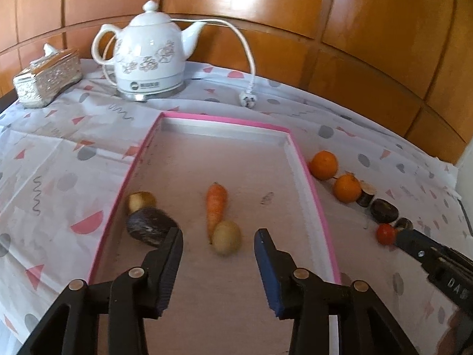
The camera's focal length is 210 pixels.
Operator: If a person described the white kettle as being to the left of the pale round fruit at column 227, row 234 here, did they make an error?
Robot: no
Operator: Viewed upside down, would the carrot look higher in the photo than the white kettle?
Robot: yes
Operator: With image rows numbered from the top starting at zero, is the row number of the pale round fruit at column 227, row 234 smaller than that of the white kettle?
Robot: no
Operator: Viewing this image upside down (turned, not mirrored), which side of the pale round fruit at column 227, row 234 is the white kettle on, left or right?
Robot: right
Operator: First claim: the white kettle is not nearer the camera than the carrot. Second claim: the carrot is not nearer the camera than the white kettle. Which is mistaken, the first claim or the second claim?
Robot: the second claim
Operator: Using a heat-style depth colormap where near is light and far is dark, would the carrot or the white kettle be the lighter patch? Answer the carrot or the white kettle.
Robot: the carrot
